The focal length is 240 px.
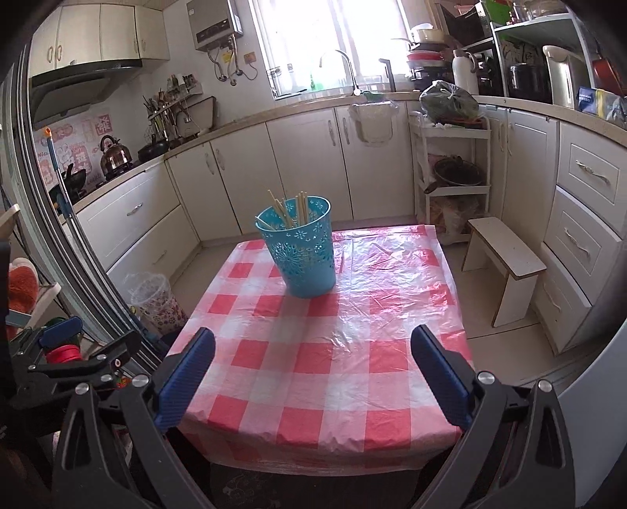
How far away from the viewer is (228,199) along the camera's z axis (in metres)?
1.419

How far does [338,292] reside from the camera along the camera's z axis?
1.481 feet

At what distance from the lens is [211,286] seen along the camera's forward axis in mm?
535

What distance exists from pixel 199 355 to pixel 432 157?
4.068 feet

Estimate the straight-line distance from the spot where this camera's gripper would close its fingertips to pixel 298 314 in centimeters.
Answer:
30.3

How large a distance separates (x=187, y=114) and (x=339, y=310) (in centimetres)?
189.1

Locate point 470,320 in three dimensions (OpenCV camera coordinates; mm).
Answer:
(596, 224, 757)

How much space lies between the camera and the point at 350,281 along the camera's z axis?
467 millimetres

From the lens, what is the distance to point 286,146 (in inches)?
46.72

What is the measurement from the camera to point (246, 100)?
1.469 meters

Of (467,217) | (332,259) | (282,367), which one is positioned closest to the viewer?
(282,367)

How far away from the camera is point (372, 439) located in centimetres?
21.9

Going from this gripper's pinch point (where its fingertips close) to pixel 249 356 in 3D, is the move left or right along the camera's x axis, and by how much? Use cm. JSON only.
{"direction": "left", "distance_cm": 10.6}

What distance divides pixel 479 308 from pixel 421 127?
0.780m

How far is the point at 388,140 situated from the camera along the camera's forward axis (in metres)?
1.080

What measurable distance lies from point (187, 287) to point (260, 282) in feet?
3.472

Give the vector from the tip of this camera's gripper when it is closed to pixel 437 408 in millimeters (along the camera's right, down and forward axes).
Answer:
(148, 141, 94)

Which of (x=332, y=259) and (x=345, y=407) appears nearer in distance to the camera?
(x=345, y=407)

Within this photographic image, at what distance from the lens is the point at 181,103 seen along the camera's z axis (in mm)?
1389

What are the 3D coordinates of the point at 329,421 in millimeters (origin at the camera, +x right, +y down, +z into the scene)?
(20, 198, 252)

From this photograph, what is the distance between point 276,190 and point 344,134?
19.84 inches

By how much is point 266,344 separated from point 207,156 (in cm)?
128.9

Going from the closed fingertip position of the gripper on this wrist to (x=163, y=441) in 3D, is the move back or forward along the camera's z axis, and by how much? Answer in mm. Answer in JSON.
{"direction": "back", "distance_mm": 84}

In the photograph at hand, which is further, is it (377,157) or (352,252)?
(377,157)

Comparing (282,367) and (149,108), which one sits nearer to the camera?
(282,367)

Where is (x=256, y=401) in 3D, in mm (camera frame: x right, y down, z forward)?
(-80, 196, 292)

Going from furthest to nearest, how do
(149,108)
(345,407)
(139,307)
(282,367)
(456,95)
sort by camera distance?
(149,108), (139,307), (456,95), (282,367), (345,407)
